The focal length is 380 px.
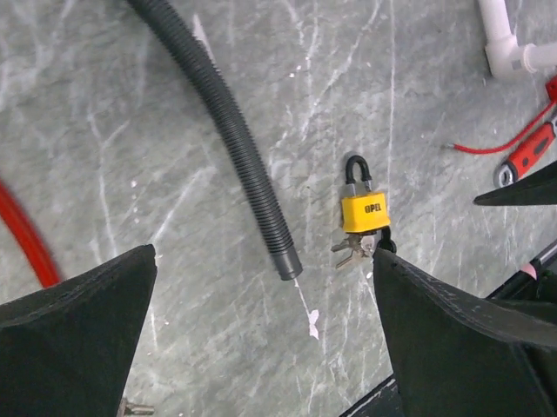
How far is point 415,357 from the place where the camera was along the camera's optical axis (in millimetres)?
103

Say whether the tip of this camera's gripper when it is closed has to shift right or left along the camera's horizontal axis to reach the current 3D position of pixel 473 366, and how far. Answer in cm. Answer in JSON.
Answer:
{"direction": "right", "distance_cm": 4.4}

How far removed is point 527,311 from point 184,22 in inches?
14.06

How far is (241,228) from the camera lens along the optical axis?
0.344 metres

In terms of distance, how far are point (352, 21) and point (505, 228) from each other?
35.9 centimetres

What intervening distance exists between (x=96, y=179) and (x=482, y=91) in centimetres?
46.0

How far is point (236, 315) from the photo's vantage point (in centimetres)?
35.0

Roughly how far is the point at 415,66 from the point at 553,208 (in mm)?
353

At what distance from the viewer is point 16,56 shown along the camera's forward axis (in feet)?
0.842

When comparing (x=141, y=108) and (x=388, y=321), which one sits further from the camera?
(x=141, y=108)

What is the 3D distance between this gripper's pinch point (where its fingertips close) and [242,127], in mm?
187

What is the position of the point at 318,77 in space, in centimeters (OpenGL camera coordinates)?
(3.9, 12.8, -36.6)

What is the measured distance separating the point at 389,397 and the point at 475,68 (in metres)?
0.419

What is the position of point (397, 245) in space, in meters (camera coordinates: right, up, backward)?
(0.137, -0.043, -0.434)

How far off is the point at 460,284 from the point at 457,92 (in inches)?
9.66

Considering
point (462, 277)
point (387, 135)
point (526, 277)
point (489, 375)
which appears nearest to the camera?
point (489, 375)

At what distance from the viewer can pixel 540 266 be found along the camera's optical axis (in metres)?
0.568

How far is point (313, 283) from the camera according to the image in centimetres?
38.6

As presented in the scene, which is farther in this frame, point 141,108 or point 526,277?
point 526,277

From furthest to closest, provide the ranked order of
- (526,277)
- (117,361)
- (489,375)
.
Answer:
(526,277) > (117,361) > (489,375)

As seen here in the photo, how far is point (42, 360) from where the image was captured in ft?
0.258

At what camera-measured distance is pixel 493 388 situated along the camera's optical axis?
0.216 ft

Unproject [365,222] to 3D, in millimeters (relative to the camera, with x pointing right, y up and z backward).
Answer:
(86, -14, -372)

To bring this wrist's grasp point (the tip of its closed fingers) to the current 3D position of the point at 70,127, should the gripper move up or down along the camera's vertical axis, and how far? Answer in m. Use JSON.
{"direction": "up", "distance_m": 0.078}

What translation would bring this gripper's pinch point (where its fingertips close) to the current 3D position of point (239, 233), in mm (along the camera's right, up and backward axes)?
(-29, -4, -195)

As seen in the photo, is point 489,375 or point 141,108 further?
point 141,108

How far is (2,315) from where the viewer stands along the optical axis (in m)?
0.080
